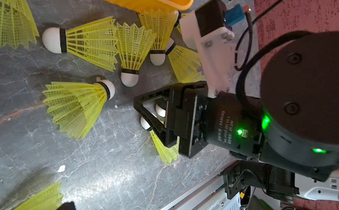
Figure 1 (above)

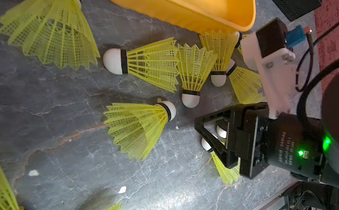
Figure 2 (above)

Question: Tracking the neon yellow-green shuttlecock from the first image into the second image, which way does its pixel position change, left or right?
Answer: right

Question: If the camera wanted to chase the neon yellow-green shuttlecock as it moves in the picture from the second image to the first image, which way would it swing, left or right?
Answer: left

